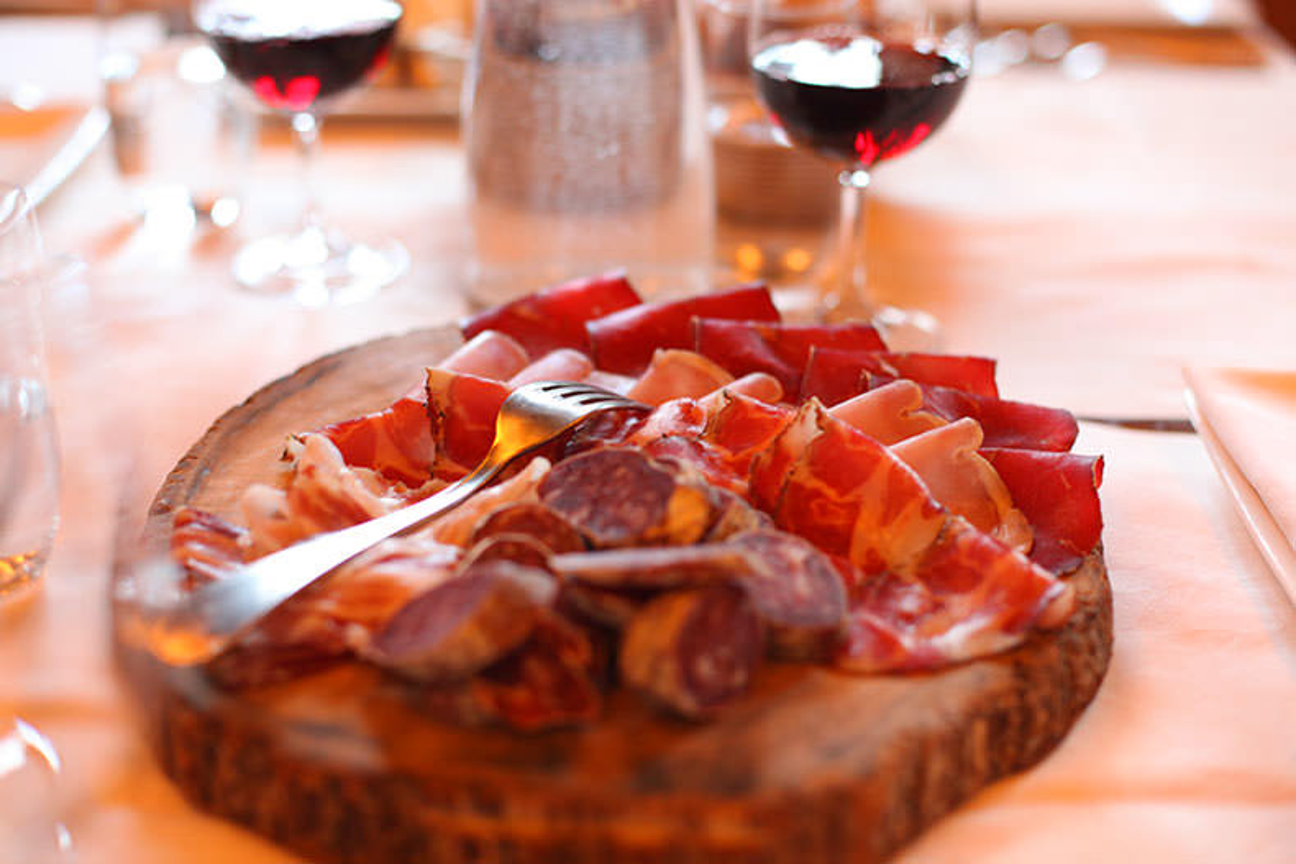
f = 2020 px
Operator: What distance is the glass base near x=319, y=266 from the camera at, in millimetres? No need to be exact. Tell me briefly.
Robot: Roughly 905 mm.
Operator: Sanity check: how long is the glass base near x=319, y=266 really, in millimetres? No need to be exact. Answer in a sentence.
Robot: It measures roughly 78 mm.
Operator: How far is the salami slice near x=655, y=566 from where the picture was taken, in millimetres? No need to be exact. Answer in a sentence.
Robot: The salami slice near x=655, y=566 sits about 540 mm away.
Operator: Tell me how long the salami slice near x=655, y=566 is, end to end. Give it in millimetres. No need to be exact. Tell me briefly.
Robot: About 52 mm, I think.
Operator: Report the longest visible dimension of the red wine in glass near x=857, y=92. Give it in millimetres. No need to be exact. Answer in a sentence.
Robot: I'd say 78 mm.
Operator: Distance of the bresaola slice near x=891, y=366 from the lens, in millimetres? No need to be exact. Answer in a sentence.
Robot: It's roughly 707 mm from the lens.
Operator: please estimate depth for the red wine in glass near x=857, y=92
Give it in millimetres. No need to be exact. Tell me briefly.
Robot: 773 mm, roughly.
